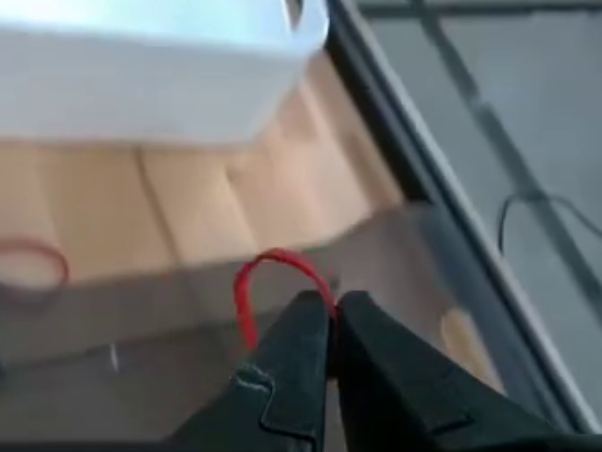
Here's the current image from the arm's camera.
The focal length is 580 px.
Query: How far into the scene is the point at (101, 339), counting from the camera? Use cm.
Result: approximately 24.1 cm
Query: How far into the scene is the point at (239, 388), counting from the camera? Use cm.
Result: approximately 6.9 cm
Query: How far into the scene is the point at (68, 42), counting from the camera? Use cm.
Result: approximately 21.5 cm
Query: How far into the scene is the point at (470, 86), counting from the camera? Use cm.
Result: approximately 180.9 cm
Query: How far into the scene is the point at (502, 27), counting from the camera? Use cm.
Result: approximately 202.3 cm
Query: How far into the scene is the point at (131, 406), counting from the camera? Use cm.
Result: approximately 23.0 cm
